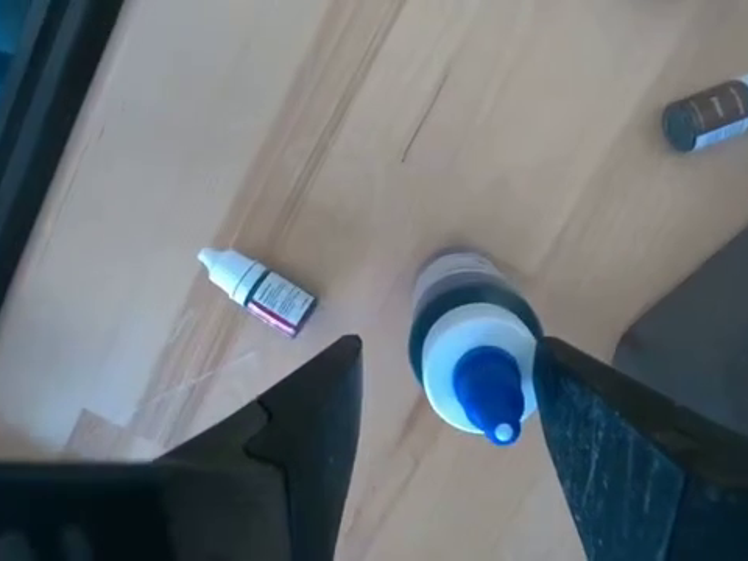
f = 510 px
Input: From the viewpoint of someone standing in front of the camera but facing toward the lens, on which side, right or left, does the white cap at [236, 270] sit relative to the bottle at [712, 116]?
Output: Right
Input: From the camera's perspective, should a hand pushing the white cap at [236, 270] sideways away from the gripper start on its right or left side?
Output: Right
